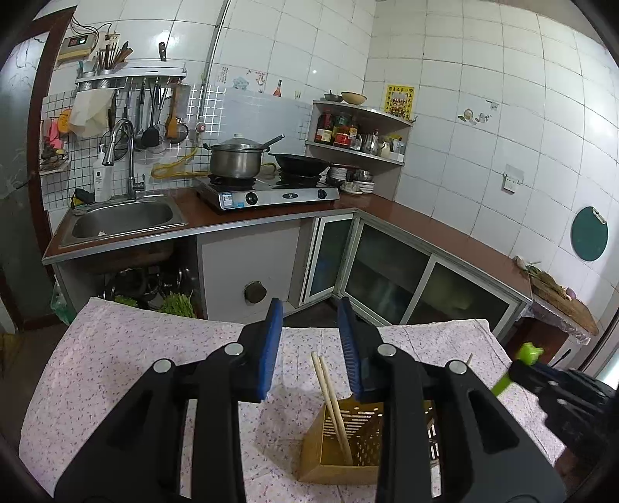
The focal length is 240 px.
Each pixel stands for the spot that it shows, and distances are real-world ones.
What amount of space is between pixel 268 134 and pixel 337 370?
4.728ft

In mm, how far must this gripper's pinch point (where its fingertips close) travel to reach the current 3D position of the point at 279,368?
294

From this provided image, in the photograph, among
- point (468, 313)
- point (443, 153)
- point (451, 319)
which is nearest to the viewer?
point (468, 313)

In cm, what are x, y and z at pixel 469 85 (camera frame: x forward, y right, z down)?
(109.0, 111.8, -112.4)

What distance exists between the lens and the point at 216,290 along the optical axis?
1005mm

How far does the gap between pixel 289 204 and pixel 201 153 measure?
1.991 feet

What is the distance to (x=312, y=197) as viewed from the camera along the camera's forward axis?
1199mm

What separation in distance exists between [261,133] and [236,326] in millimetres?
1298

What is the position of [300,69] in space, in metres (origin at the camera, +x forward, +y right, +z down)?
(1.309, -0.062, -1.212)

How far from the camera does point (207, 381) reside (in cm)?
6.1

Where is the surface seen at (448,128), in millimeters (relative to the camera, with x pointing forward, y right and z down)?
(1321, 981, -832)

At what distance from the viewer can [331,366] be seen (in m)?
0.387

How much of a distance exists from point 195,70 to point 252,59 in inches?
14.42

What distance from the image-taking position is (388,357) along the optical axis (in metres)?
0.073

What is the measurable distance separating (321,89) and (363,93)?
1.588 ft

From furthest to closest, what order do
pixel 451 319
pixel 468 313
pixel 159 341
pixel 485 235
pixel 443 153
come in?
pixel 443 153 > pixel 485 235 > pixel 451 319 > pixel 468 313 > pixel 159 341

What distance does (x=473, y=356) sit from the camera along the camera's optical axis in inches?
17.02

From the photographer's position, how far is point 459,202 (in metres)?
1.403

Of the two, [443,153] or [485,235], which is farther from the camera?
[443,153]

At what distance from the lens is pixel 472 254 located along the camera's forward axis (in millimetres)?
1058

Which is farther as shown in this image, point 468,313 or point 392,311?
point 392,311

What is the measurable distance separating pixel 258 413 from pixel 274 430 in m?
0.035

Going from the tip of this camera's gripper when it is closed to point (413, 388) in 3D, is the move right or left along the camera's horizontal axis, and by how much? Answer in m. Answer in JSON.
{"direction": "right", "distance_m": 0.032}

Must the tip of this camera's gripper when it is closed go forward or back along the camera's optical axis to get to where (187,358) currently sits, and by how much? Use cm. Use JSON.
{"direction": "forward", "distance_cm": 20.2}

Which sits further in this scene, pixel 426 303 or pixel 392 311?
pixel 392 311

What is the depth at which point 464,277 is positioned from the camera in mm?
950

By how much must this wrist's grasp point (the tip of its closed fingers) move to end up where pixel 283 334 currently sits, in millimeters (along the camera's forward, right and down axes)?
(311, -50, 136)
